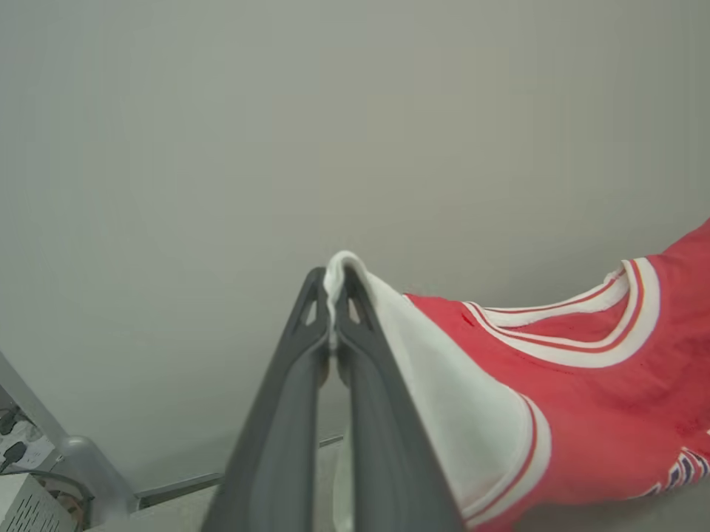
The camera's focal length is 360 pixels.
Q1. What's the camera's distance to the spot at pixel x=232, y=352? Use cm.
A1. Roughly 44.6 cm.

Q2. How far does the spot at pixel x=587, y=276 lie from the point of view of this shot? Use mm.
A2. Roughly 549 mm.

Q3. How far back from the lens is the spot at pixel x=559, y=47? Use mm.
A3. Roughly 374 mm.

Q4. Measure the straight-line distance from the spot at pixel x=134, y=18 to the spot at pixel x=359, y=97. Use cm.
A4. Roughly 20.1 cm.

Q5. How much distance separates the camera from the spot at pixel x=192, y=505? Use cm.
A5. Roughly 30.6 cm.

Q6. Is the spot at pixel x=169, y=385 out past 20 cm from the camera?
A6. Yep.

